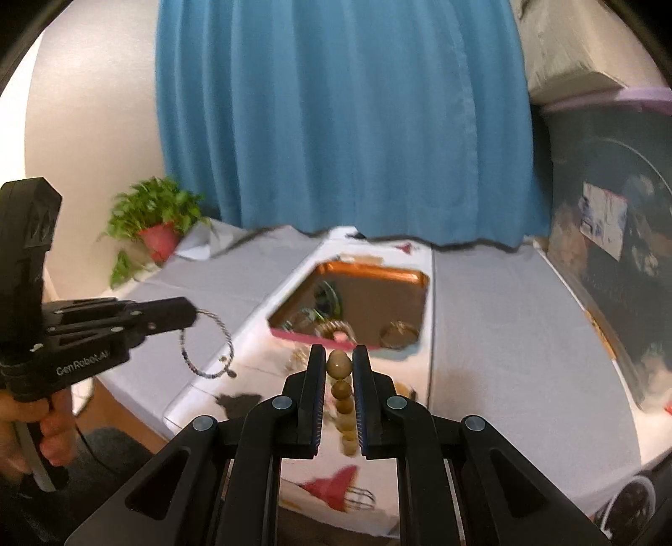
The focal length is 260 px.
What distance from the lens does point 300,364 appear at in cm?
35.0

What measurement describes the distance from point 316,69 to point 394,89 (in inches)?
9.66

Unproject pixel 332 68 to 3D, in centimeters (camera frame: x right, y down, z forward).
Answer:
(-1.3, -60.8, 54.3)

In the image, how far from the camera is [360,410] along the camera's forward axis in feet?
0.248

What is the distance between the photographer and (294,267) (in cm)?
63.3

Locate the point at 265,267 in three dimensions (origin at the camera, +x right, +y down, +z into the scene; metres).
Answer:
(-0.186, -0.043, 0.652)

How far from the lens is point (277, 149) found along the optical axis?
73.2cm

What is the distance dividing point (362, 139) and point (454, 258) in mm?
381

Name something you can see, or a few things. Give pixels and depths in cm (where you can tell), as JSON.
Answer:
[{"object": "thin bracelet", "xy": [210, 345]}, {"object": "tan beads", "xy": [339, 364], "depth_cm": 11.8}]

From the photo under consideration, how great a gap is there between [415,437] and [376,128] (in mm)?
661

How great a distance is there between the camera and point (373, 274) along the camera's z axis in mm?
567

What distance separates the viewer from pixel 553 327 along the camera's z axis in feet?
1.085

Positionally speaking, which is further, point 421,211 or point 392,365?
point 421,211

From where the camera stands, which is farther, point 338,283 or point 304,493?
point 338,283

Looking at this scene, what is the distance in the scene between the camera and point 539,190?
52.3 centimetres

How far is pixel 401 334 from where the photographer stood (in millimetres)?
384

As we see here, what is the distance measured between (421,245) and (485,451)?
27.25 inches

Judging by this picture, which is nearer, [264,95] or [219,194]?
[264,95]
